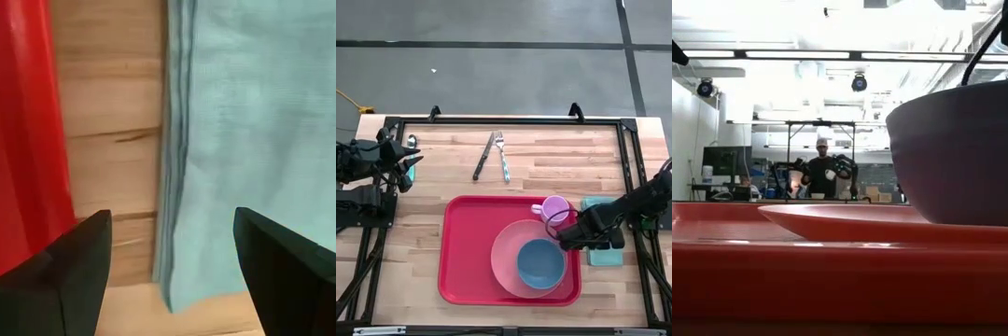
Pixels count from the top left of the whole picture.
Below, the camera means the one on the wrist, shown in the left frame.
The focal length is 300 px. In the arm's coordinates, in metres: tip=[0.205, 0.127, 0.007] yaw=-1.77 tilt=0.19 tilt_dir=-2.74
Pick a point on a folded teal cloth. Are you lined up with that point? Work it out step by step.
Folded teal cloth: at (288, 121)
Spot straight below the gripper: (166, 193)
Offset right in the image ≈ 0.050 m
Offset up in the image ≈ 0.027 m
Image right, in the arm's axes = (cos(yaw), sin(yaw)) = (cos(-1.77), sin(-1.77)) = (-0.198, -0.980)
Image up, in the arm's axes = (-sin(yaw), cos(yaw)) = (0.980, -0.198)
Move = offset right · image right + offset up · image up = 0.050 · (-0.198, -0.980) + 0.027 · (0.980, -0.198) = (0.017, -0.054) m
Target = tip + move = (0.205, 0.127) + (0.017, -0.054) = (0.222, 0.073) m
Distance to move = √(0.017² + (-0.054)²) = 0.057 m
Lined up (within 0.02 m)? 0.057 ≥ 0.02, so no
